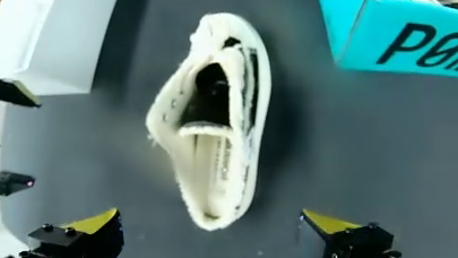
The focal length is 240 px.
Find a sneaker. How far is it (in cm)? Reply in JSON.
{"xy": [212, 123], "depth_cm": 23.1}
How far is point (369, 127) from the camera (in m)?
0.253
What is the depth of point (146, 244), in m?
0.320
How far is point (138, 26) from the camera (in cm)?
38.0
